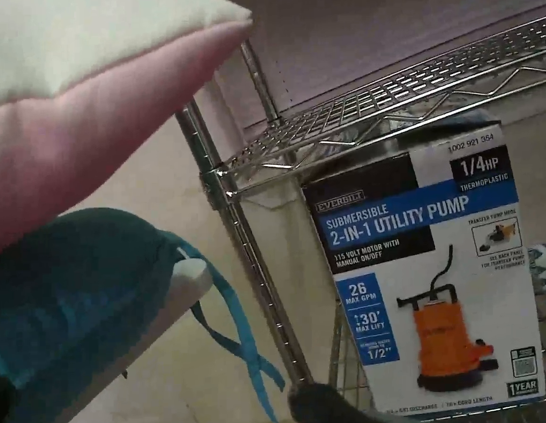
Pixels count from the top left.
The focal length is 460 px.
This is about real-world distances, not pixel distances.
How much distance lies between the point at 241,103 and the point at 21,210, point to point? 93.6 centimeters.
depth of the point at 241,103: 104.5 centimeters.
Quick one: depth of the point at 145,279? 26.2 centimeters.
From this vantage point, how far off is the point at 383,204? 51.5 centimeters.
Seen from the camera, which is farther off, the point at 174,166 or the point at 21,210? The point at 174,166.
